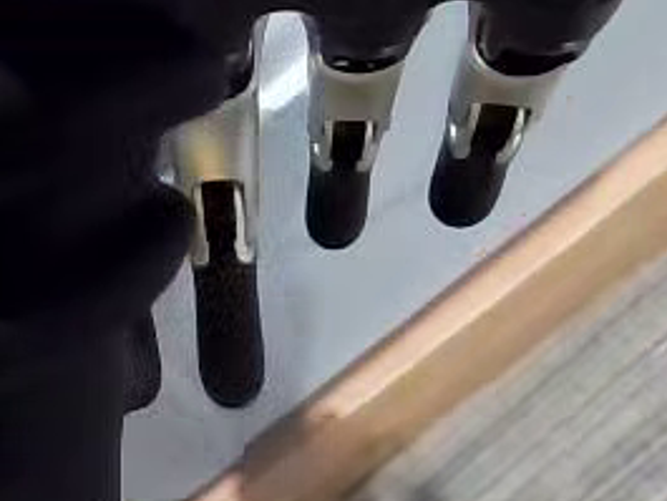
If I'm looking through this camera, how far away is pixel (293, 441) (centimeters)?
That's 42.8 centimeters.
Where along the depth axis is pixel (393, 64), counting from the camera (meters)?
Estimated at 0.126 meters.
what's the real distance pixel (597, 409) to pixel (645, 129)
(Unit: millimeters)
222 millimeters or so.
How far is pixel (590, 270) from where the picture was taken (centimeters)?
It's roughly 53.8 centimeters from the lens.
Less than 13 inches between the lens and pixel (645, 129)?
No.
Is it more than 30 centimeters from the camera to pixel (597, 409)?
Yes.
